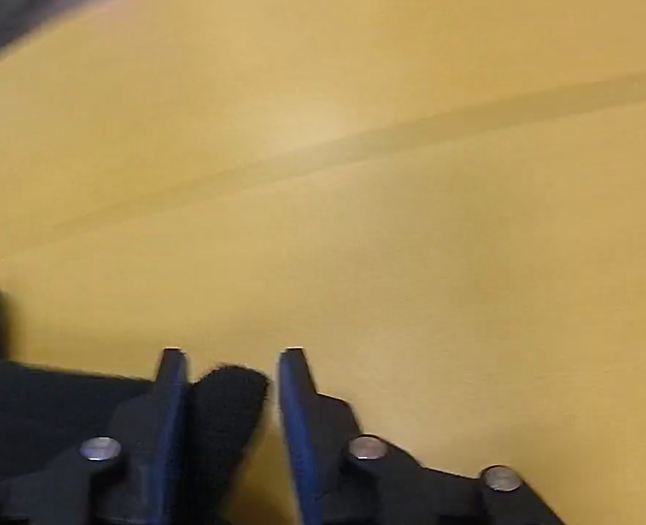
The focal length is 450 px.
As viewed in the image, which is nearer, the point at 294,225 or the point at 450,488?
the point at 450,488

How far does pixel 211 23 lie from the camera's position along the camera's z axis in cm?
34.0

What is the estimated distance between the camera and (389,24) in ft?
0.932

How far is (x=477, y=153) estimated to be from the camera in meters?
0.216

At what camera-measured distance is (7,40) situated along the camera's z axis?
2467 mm

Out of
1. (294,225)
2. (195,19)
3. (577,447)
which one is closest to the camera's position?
(577,447)

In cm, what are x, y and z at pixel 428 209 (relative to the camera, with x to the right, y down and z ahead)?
(5.0, -2.4, 20.6)

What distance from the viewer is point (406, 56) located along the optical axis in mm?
263

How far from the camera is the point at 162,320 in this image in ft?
0.678

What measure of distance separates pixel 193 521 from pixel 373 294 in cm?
12.2

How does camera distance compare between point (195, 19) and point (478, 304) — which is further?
point (195, 19)

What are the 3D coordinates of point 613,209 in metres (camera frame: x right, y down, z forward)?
(0.143, -0.023, 0.184)

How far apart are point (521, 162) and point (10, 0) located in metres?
3.944

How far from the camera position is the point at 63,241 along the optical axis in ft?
0.824

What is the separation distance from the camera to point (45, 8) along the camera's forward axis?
9.636ft

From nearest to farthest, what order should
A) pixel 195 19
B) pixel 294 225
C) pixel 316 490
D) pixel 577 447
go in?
pixel 316 490, pixel 577 447, pixel 294 225, pixel 195 19

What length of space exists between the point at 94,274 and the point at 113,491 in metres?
0.189

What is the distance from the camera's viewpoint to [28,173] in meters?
0.302

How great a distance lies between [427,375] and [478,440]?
0.110 ft

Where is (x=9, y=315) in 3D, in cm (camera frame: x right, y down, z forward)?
(-19.5, 3.6, 23.2)

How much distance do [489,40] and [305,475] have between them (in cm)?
27.9

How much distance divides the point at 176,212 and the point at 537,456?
214mm

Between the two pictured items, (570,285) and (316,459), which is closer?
(316,459)
